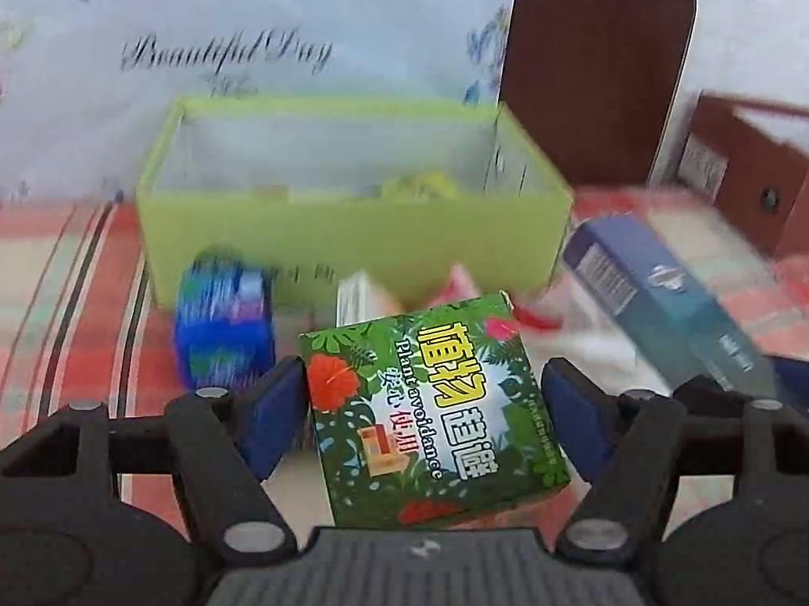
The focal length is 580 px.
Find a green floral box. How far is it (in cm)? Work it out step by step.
Pixel: (430, 415)
Edge pixels: (316, 441), (540, 394)
Apparent size = sqrt((540 - 316)^2 + (441 - 394)^2) = 229 px
Real size: about 5.7 cm
Depth = focal length * real size / apparent size = 580 * 5.7 / 229 = 14.4 cm
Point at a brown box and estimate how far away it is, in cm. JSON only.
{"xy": [785, 175], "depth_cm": 48.9}
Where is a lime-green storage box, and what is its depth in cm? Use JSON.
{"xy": [304, 214], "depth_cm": 33.6}
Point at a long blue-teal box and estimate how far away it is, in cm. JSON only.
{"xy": [681, 330], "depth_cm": 20.1}
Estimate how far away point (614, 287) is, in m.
0.220
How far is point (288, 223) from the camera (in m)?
0.337
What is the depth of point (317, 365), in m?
0.145
